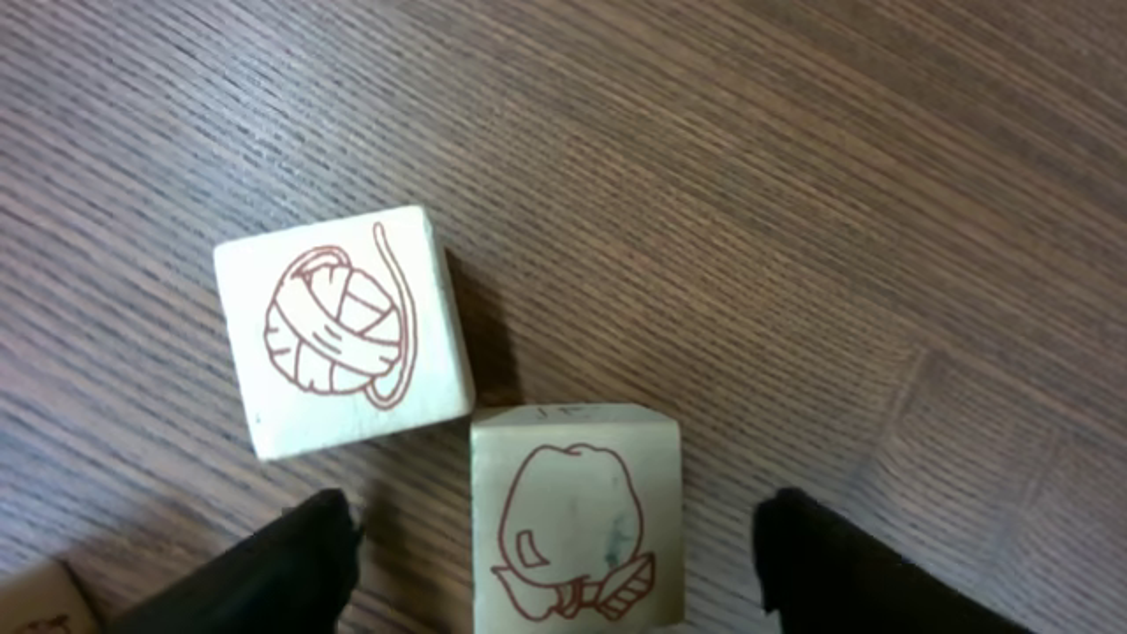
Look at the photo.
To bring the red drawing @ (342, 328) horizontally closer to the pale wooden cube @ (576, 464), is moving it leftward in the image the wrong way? yes
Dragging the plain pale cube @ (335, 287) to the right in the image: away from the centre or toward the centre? toward the centre
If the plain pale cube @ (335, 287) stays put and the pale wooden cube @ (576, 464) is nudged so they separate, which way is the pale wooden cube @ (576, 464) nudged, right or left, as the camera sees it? right
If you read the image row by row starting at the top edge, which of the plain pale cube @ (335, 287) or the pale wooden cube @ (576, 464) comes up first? the plain pale cube
